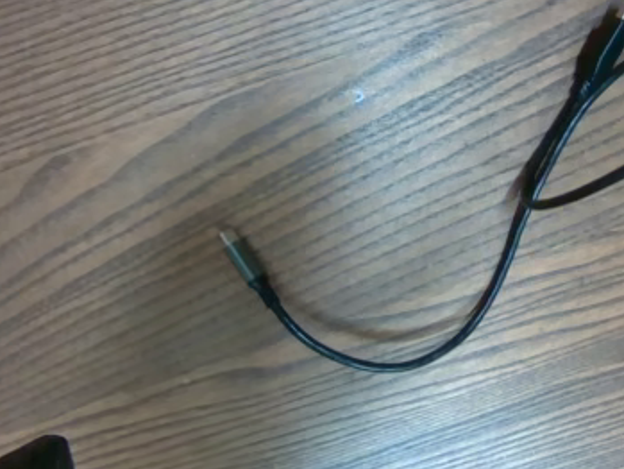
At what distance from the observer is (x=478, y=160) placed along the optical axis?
27.9 cm

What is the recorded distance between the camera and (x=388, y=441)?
0.980ft

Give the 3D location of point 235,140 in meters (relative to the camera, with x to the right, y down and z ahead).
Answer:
(-0.035, -0.044, 0.281)

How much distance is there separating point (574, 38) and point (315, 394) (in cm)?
21.6

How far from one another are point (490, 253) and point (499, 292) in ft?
0.069

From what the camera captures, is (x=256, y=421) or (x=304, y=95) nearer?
(x=304, y=95)

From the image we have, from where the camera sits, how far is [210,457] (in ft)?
0.990

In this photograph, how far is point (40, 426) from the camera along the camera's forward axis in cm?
30.2

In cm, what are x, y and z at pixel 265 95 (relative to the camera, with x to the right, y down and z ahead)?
(-2.1, -6.4, 27.8)

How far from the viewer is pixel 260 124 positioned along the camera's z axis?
280 millimetres

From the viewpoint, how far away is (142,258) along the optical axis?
0.289m

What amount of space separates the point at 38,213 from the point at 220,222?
86 mm

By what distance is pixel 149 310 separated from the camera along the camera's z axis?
29.3 centimetres

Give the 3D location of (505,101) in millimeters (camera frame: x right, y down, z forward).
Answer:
(93, -64, 276)

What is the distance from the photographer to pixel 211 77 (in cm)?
27.8

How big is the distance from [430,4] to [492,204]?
0.099 m

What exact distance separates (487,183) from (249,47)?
0.425ft

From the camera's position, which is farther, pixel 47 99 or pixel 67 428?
pixel 67 428

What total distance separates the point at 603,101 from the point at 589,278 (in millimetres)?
88

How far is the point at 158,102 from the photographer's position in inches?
11.03
